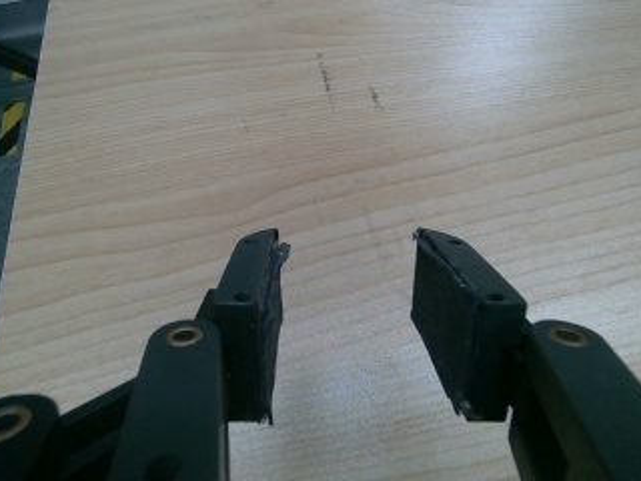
whether the spot at 581,107 is farther from the viewer than the spot at 339,19
No.
Distance of the spot at 413,175 from the lens, in inches? No need to be exact.
7 in.
how much farther is the spot at 279,133 compared to the spot at 13,385
In inches, please. No need to be exact.
2 in.
Is the spot at 3,315 more remote from the camera than the spot at 305,93?
No.
How far from the spot at 413,175 is the spot at 13,385, in inches? No need to be exact.
7 in.
Give me the direct distance from the spot at 279,133 to the spot at 3,315. In inches, please. No need to be exact.
5 in.
Tell me how far it is between the spot at 339,19 and the spot at 581,107. In inches, please. No need to be exact.
5 in.
